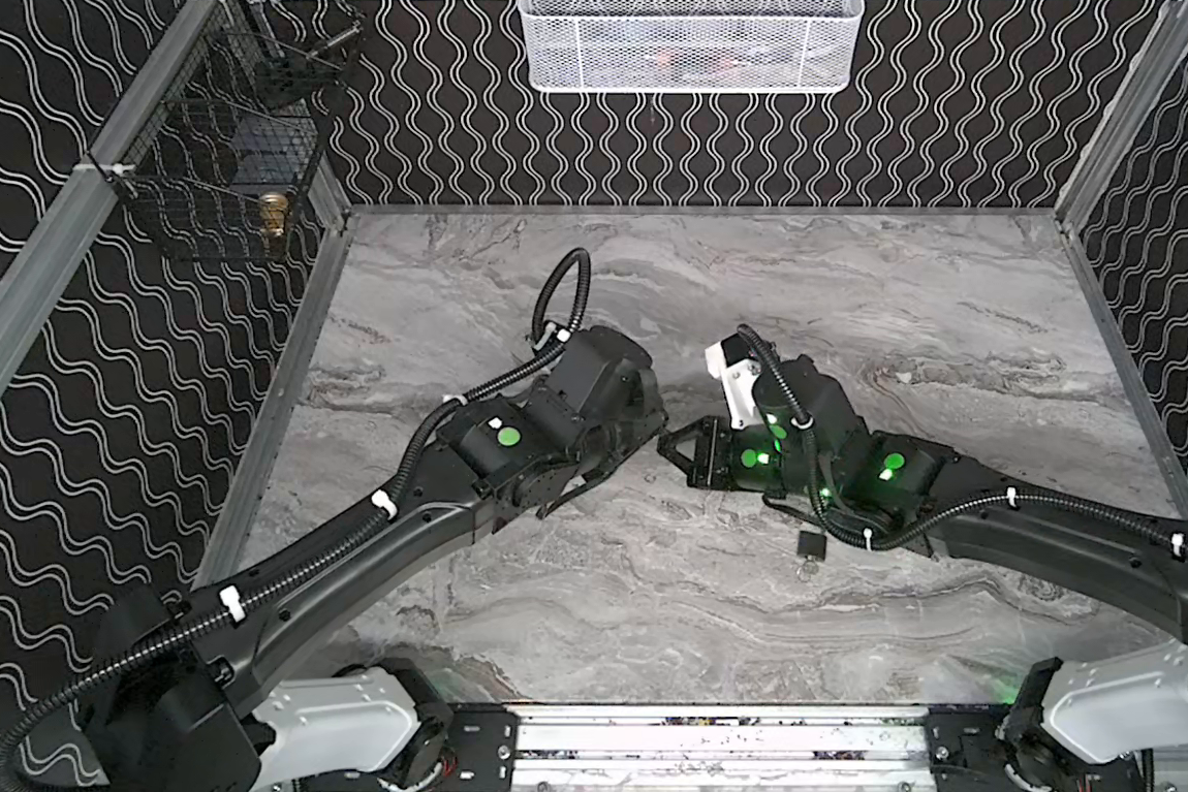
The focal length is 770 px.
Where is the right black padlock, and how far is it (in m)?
(812, 553), 0.875 m
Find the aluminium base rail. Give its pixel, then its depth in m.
(563, 755), 0.769 m
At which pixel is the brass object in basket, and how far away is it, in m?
(273, 202), 0.826 m
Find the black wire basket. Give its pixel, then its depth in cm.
(219, 155), 94.8 cm
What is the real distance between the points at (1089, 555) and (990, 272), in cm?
72.7
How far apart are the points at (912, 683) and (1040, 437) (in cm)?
35.7
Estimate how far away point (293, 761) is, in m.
0.525
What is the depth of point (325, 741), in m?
0.545
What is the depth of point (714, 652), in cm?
82.1
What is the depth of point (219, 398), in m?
0.961
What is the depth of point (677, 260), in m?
1.159
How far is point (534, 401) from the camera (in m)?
0.588
